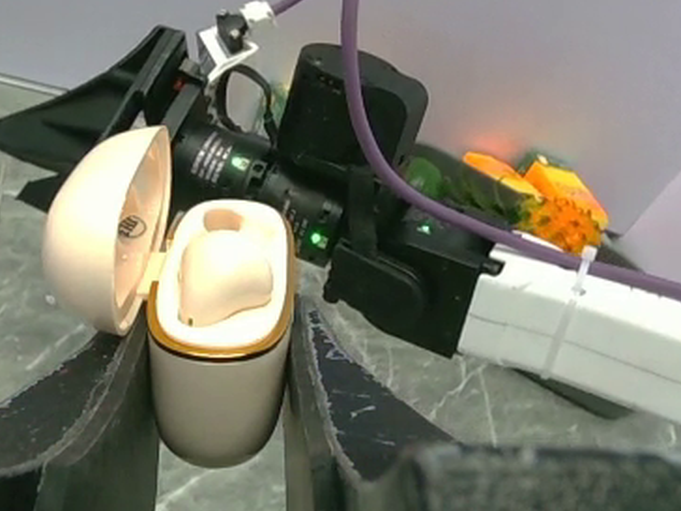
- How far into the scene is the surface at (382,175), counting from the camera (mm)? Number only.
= 374
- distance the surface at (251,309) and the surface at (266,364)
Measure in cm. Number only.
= 0.8
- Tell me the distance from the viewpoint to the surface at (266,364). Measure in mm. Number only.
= 110
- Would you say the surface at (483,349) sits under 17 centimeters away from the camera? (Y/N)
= N
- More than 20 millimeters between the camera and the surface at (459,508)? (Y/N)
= Y
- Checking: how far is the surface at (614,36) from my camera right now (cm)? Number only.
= 89.6
